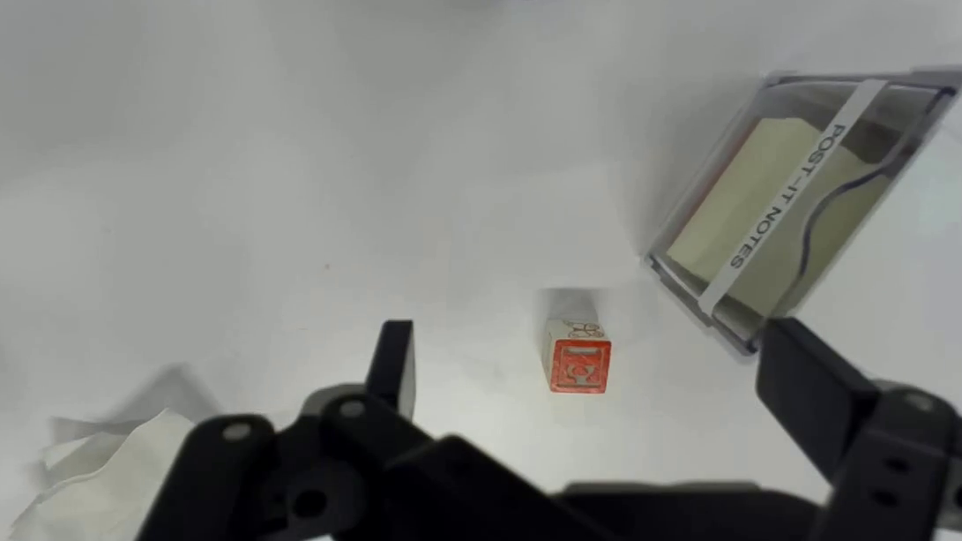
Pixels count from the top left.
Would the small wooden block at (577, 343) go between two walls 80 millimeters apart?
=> Yes
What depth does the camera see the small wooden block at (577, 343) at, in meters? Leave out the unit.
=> 0.333
